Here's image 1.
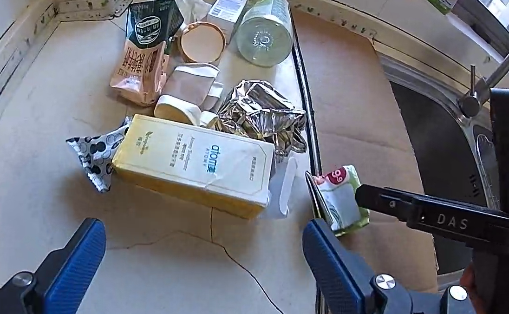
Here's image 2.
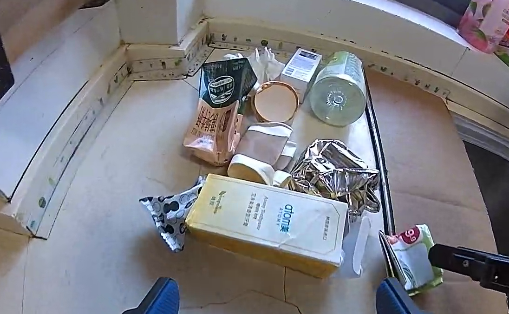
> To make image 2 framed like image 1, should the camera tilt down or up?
Down.
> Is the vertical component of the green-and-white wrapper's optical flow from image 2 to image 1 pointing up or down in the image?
Up.
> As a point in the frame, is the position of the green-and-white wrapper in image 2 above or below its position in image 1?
Below.
